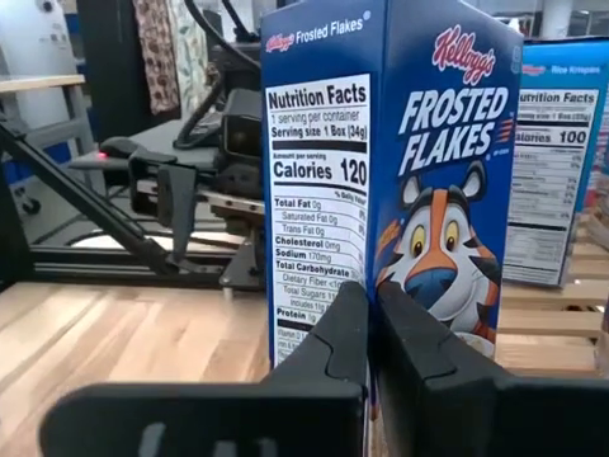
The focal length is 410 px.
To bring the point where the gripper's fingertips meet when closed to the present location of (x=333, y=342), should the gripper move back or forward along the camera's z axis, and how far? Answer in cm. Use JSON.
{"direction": "back", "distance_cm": 3.8}

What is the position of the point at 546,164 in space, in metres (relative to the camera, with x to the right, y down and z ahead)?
(0.116, -0.031, 0.189)

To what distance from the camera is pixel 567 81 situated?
0.576 feet

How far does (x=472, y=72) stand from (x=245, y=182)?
24.8 centimetres

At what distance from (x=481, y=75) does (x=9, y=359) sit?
51.3 cm

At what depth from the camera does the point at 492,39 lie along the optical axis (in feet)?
0.375

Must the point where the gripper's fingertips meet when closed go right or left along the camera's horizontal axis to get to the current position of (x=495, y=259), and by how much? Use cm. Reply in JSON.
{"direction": "right", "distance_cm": 5.0}

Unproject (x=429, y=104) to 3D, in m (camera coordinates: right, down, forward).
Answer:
(0.032, -0.032, 0.104)

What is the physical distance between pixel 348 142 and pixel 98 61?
3481 mm

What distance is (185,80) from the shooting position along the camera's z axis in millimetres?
3862

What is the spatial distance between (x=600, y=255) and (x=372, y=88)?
0.235m

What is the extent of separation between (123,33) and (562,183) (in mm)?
3589

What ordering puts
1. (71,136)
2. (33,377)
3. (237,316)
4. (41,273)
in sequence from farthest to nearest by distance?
(71,136) → (41,273) → (237,316) → (33,377)

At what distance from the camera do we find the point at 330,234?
107 millimetres

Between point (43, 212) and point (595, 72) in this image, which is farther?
point (43, 212)

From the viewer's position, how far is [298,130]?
0.110m

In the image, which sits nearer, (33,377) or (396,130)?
(396,130)

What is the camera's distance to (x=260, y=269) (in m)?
0.537

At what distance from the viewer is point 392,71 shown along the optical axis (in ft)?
0.304

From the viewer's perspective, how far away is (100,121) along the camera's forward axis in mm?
3105

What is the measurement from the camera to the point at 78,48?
120.21 inches

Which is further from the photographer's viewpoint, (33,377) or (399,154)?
(33,377)

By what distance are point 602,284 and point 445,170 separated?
0.163 metres

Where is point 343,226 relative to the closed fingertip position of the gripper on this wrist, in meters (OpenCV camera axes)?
(-0.006, -0.020, -0.005)

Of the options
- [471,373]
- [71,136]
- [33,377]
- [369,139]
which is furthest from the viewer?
[71,136]

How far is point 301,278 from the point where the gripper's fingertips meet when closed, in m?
0.018

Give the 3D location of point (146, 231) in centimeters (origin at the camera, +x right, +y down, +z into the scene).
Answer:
(-25.9, 0.5, 68.2)
